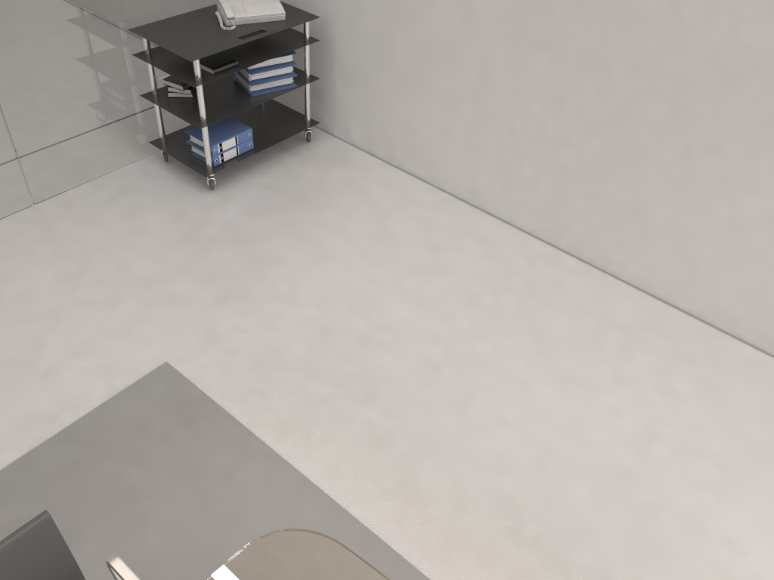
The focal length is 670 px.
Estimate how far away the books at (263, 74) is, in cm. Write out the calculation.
Edge pixels: (238, 73), (296, 64)
Actual span ≈ 37.7 cm
Span in the image = sqrt((296 - 238)^2 + (73 - 64)^2) = 59 px
Distance = focal length * actual span / span in the image = 670 * 37.7 / 59 = 428.1 cm
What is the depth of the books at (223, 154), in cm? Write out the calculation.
Edge pixels: (191, 150), (253, 148)
Actual span ≈ 39.3 cm
Span in the image = sqrt((253 - 191)^2 + (150 - 148)^2) = 62 px
Distance = focal length * actual span / span in the image = 670 * 39.3 / 62 = 424.7 cm
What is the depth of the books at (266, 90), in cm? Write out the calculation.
Edge pixels: (234, 80), (295, 84)
Actual span ≈ 39.3 cm
Span in the image = sqrt((295 - 234)^2 + (84 - 80)^2) = 61 px
Distance = focal length * actual span / span in the image = 670 * 39.3 / 61 = 431.7 cm
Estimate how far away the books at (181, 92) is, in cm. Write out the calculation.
Edge pixels: (167, 92), (193, 93)
Actual span ≈ 15.8 cm
Span in the image = sqrt((193 - 167)^2 + (93 - 92)^2) = 26 px
Distance = focal length * actual span / span in the image = 670 * 15.8 / 26 = 407.2 cm
